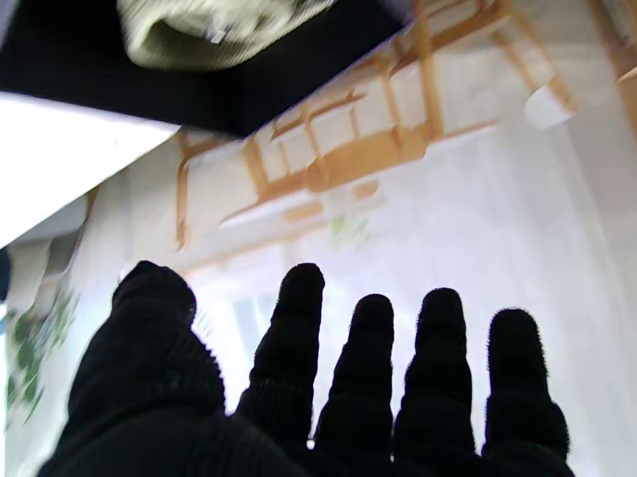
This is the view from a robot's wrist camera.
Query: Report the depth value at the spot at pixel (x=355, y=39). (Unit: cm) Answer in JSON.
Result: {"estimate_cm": 19.1}
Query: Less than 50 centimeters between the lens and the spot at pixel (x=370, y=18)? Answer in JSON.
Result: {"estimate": true}
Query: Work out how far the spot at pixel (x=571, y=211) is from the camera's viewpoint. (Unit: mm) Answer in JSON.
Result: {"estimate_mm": 399}
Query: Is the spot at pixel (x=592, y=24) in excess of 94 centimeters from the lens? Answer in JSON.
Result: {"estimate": false}
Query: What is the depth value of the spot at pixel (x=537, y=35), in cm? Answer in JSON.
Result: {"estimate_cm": 42.5}
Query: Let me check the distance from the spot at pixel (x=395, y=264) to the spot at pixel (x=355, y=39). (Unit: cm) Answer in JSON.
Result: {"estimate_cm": 31.8}
